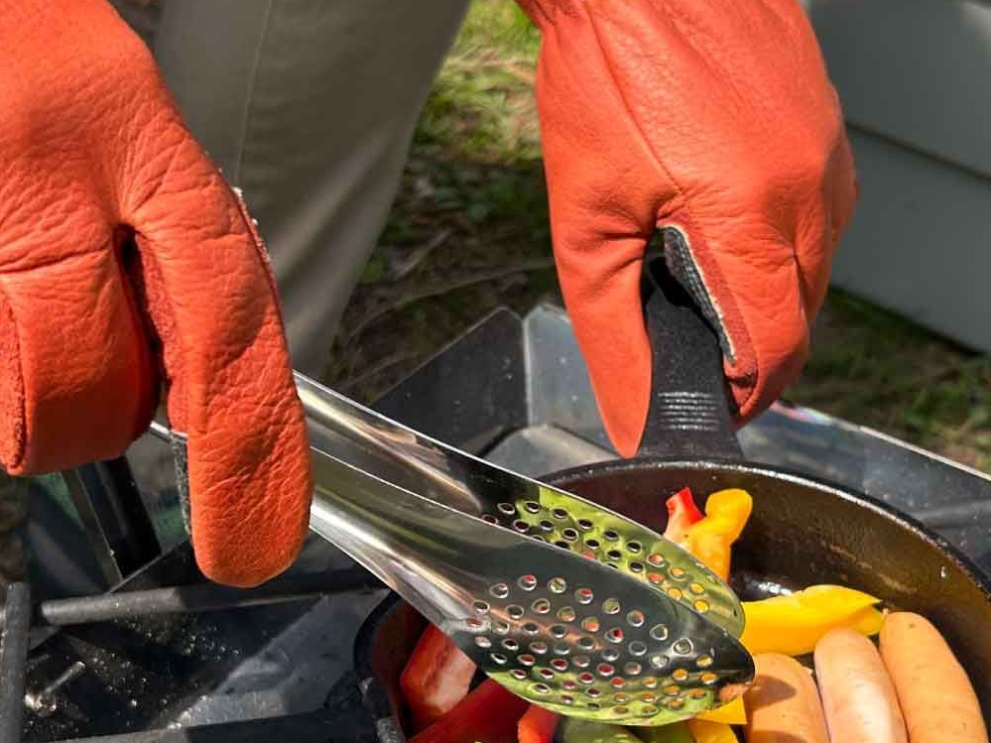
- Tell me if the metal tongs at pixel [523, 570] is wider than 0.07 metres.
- no
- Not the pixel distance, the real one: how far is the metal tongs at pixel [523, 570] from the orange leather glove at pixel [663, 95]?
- 0.164 metres
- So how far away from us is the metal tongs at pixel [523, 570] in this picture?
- 0.656 metres
